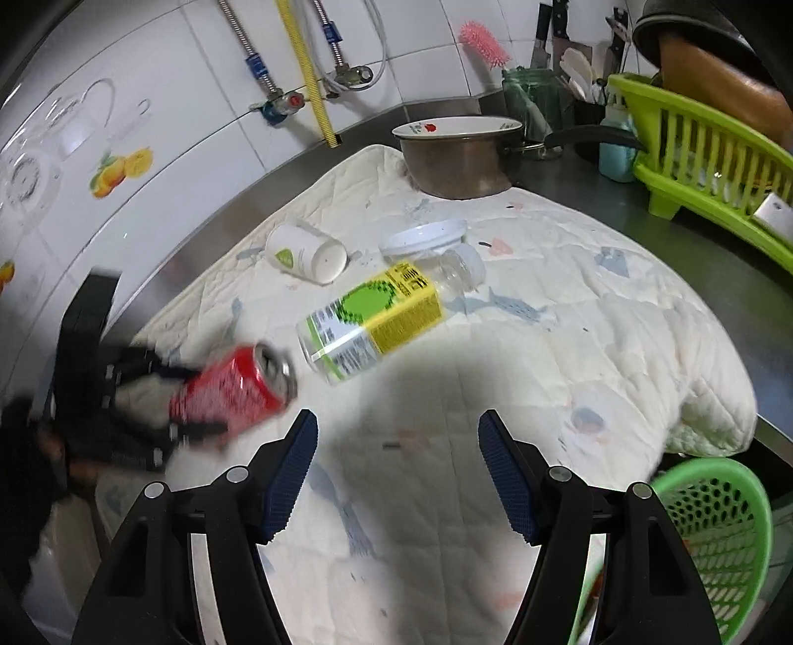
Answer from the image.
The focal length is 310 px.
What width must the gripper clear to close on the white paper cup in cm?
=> 6.2 cm
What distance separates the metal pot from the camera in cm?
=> 32.1 cm
